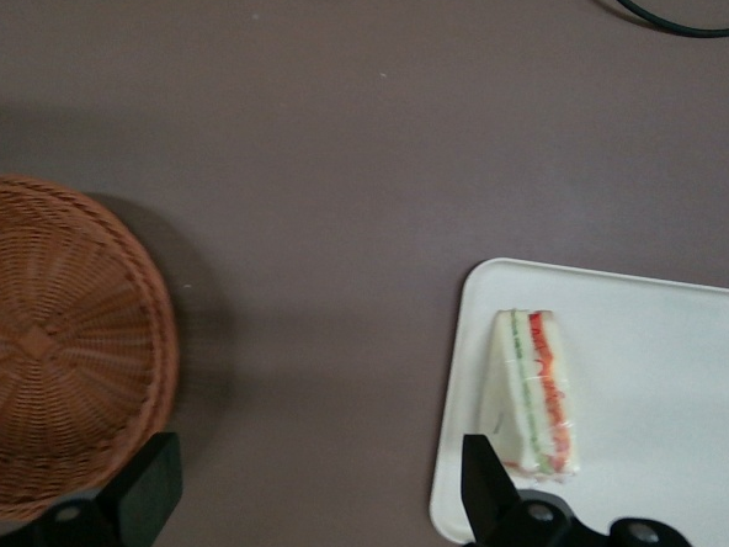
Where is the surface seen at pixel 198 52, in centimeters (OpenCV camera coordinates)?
(-15.2, -20.3, 44.1)

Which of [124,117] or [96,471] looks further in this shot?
[124,117]

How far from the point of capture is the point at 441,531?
1.433 ft

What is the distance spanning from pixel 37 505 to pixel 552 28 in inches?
24.12

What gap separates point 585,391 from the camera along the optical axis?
0.435m

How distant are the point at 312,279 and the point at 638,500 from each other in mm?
364

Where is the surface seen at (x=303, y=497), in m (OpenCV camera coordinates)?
(-0.058, 0.212, 0.446)

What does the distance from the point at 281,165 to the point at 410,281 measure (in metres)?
0.159

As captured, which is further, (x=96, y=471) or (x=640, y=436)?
(x=640, y=436)

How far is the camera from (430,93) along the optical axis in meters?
0.435

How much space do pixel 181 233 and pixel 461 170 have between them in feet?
0.865

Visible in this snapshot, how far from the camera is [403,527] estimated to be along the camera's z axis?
444 millimetres

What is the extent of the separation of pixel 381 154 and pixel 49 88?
31.6cm

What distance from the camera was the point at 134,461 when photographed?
0.408ft

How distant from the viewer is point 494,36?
43.3cm

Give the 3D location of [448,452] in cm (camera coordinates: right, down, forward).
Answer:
(7.8, 16.5, 43.6)

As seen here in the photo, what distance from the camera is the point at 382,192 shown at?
43.8 cm

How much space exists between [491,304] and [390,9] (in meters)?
0.282

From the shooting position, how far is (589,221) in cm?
43.2

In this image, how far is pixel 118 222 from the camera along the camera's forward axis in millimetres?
387
